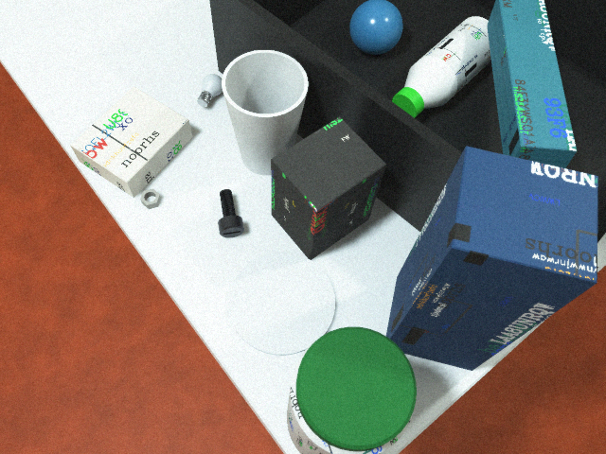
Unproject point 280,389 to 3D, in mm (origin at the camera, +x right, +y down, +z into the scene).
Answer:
(-18, 133, 463)

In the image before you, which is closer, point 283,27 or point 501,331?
point 501,331

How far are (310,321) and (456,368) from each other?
130 mm

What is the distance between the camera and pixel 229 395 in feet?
3.647

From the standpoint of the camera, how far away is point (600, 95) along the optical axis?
616mm

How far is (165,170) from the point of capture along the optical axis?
551 millimetres

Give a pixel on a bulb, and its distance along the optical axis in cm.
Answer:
(209, 89), 57.6 cm

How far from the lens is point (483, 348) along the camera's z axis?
420 millimetres

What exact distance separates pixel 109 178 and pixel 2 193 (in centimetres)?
91.0

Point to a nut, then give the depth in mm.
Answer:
[151,194], 534 mm

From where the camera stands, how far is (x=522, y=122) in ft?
1.506

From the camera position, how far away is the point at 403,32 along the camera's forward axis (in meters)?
0.644

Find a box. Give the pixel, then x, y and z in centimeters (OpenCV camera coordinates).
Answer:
(495, 258), at (10.1, 1.7, 29.5)

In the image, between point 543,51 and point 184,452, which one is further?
point 184,452

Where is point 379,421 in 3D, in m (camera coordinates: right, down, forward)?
(0.043, 0.111, 0.322)

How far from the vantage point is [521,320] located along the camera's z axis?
1.172ft

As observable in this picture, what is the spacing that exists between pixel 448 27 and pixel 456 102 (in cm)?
10.9

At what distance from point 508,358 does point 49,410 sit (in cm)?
92.1

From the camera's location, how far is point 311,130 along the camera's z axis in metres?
0.551

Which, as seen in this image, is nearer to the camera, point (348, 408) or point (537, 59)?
point (348, 408)
